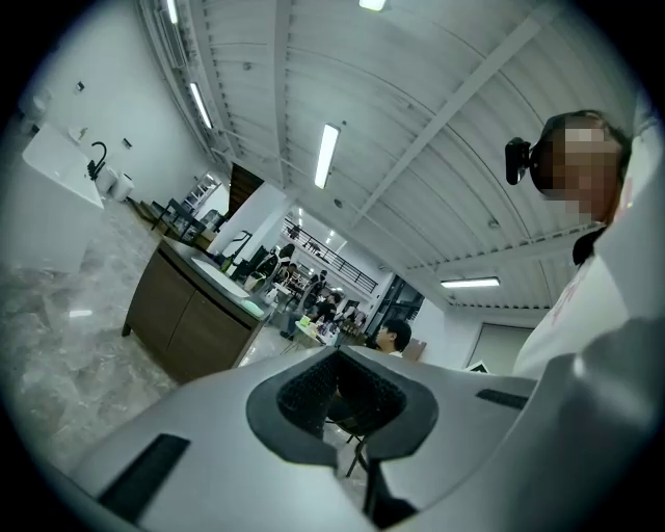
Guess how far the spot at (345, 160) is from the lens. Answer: It's 2129 mm away.
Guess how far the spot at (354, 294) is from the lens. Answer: It's 4844 mm away.
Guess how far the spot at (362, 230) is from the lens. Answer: It's 3632 mm away.
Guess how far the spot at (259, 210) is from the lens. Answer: It's 3656 mm away.
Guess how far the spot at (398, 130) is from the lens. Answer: It's 1312 mm away.
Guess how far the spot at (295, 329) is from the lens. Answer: It's 2965 mm away.
